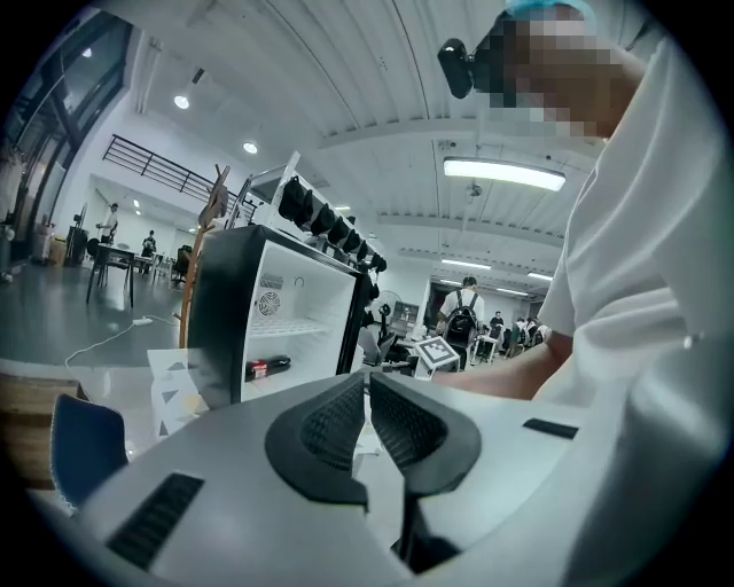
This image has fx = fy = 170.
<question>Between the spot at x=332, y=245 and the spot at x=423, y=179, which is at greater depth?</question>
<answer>the spot at x=423, y=179</answer>
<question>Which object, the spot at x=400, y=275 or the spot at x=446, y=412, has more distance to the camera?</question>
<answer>the spot at x=400, y=275</answer>
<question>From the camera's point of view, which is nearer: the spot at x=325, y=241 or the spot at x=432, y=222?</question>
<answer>the spot at x=325, y=241</answer>
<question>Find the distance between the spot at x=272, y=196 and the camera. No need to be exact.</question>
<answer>1.2 meters</answer>
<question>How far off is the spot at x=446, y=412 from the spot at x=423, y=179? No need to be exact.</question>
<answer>2.6 meters</answer>
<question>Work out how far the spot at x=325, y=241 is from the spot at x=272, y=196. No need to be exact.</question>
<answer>0.6 meters</answer>
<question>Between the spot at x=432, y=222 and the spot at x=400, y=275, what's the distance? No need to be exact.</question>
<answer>1.8 meters</answer>
